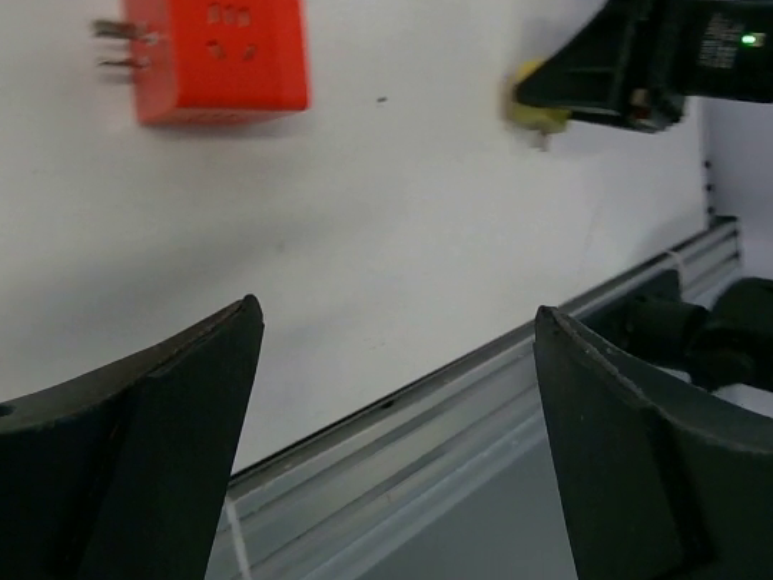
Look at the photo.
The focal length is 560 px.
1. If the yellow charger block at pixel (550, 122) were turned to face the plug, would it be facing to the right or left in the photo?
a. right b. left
b. left
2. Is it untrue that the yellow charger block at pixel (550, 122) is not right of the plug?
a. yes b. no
a. yes
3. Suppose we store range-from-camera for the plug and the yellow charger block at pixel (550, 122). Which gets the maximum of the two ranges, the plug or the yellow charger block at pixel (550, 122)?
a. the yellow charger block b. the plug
a. the yellow charger block
